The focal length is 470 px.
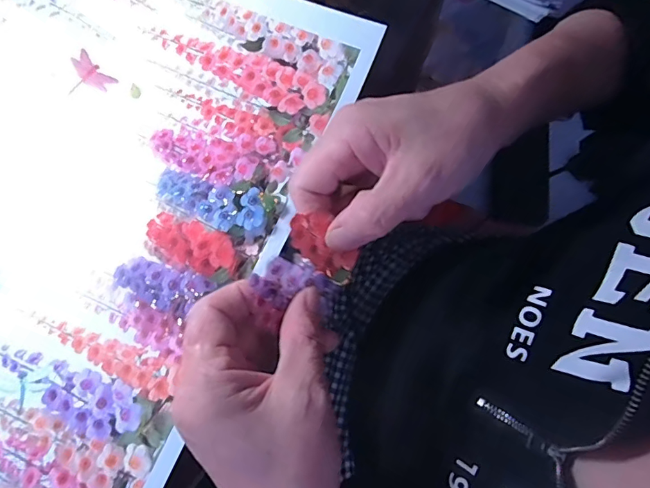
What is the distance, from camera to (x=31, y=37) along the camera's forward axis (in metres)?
0.337

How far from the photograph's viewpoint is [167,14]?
0.342 meters

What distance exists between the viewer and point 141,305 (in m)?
0.292

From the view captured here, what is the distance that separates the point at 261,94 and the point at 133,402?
21.7 cm

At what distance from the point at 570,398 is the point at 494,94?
14.9 centimetres

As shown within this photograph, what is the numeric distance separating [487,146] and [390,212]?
5.9cm

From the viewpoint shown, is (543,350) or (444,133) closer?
(444,133)

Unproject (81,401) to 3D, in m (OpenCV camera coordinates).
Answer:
(-0.145, 0.094, 0.278)

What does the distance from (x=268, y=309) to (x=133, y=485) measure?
0.139 meters

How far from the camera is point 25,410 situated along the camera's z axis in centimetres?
27.7

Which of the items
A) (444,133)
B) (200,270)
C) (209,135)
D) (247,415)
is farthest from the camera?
(209,135)

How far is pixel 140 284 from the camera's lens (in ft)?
0.963

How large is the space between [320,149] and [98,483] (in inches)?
8.92

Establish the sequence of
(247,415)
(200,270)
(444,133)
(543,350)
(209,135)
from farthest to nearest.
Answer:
(209,135)
(200,270)
(543,350)
(444,133)
(247,415)

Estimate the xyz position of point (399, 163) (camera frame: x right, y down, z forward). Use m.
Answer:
(0.035, -0.038, 0.222)

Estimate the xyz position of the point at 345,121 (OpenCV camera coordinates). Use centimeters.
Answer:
(1.0, -5.9, 22.5)

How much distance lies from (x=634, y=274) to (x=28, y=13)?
0.425 m

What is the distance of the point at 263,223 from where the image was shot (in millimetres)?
297

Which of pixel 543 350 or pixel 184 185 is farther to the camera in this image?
pixel 184 185

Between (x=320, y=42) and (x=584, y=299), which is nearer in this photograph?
(x=584, y=299)

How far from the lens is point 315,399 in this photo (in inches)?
7.91

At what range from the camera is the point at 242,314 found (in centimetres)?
22.3

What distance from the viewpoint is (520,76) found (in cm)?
23.1
